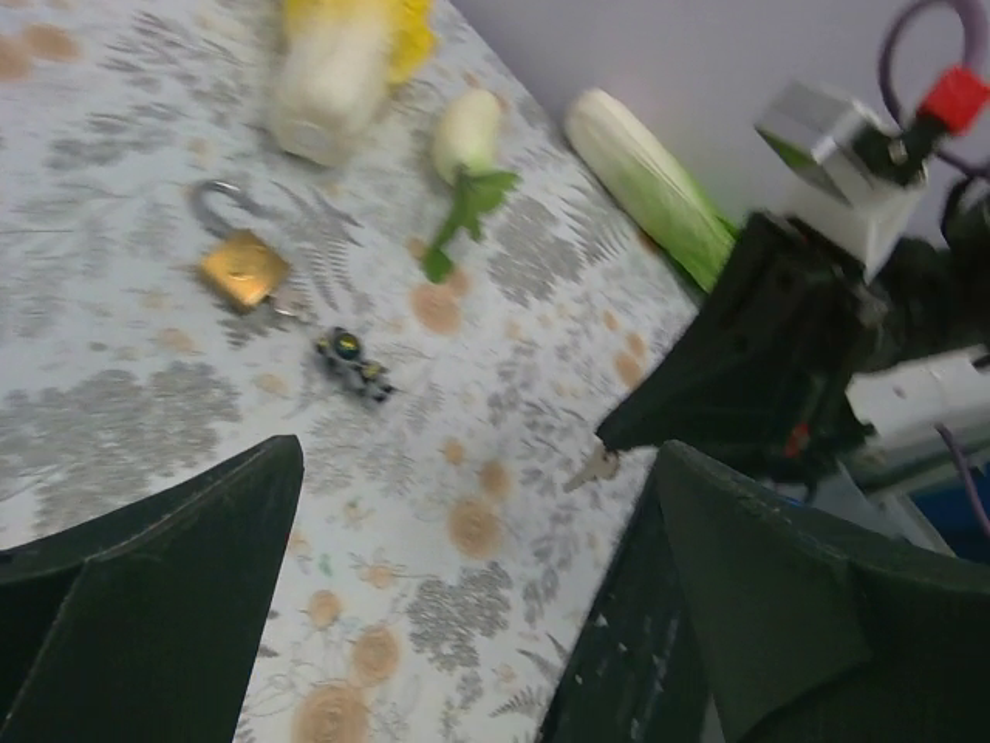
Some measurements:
L/R of the brass padlock @ x=242, y=270 w.r.t. gripper: Left.
TCP to the brass padlock @ x=242, y=270 along tool axis: 20.7 centimetres.
